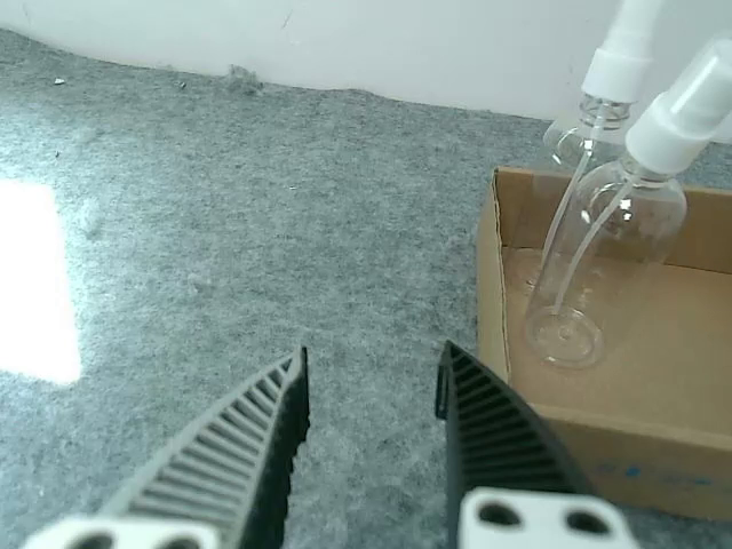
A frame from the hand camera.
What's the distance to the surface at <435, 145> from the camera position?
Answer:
Close to 0.393 m.
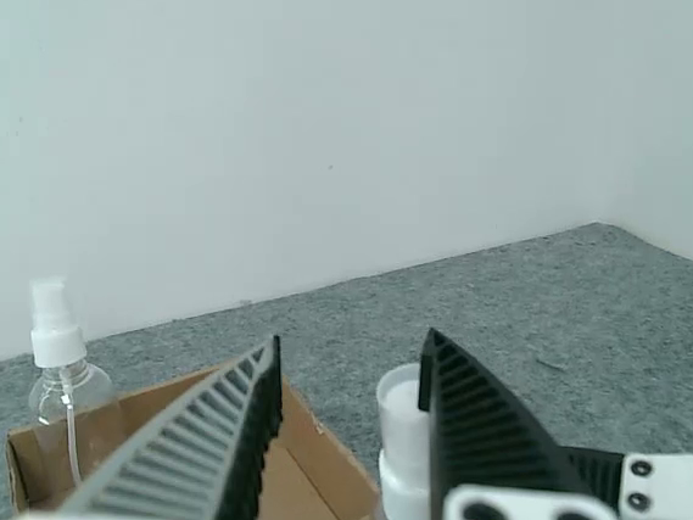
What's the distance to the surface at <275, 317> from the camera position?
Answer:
Close to 0.536 m.
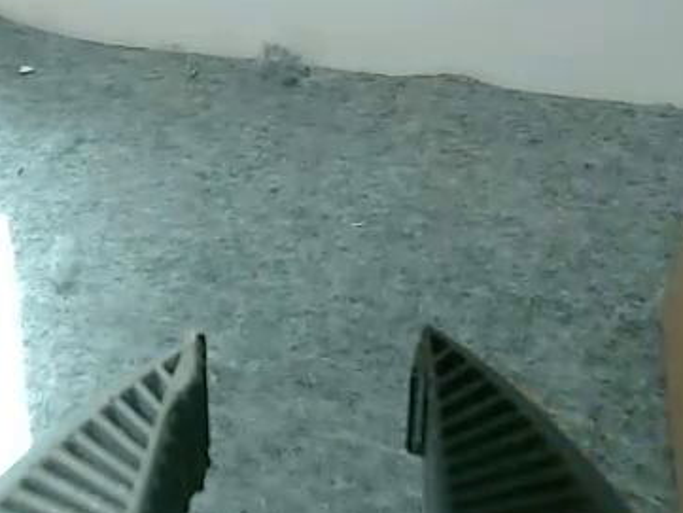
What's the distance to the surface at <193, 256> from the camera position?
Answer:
Close to 0.356 m.
